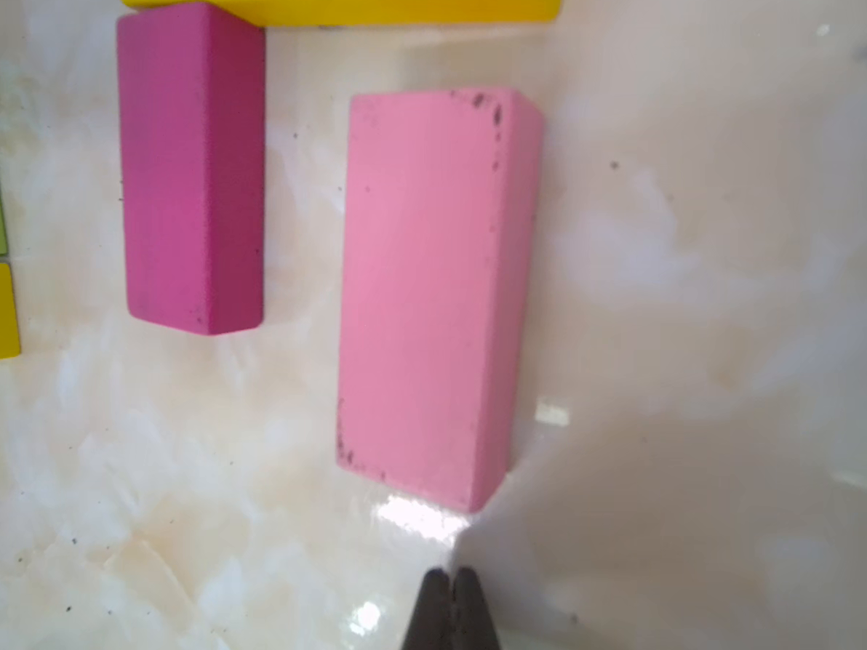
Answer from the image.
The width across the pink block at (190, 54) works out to 31 millimetres.
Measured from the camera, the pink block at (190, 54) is 95 millimetres away.
